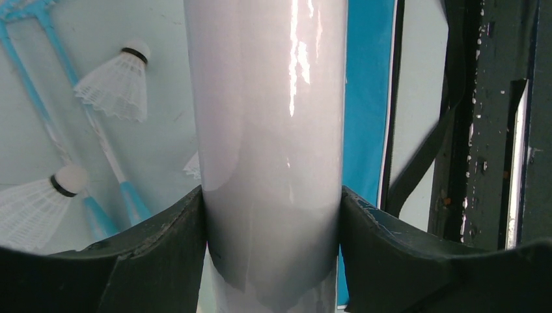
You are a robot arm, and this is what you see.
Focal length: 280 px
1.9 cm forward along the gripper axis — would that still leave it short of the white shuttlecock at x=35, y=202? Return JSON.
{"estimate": true}

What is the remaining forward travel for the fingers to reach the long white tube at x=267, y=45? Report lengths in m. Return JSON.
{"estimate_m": 0.009}

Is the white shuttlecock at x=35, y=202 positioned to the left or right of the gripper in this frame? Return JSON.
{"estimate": "left"}

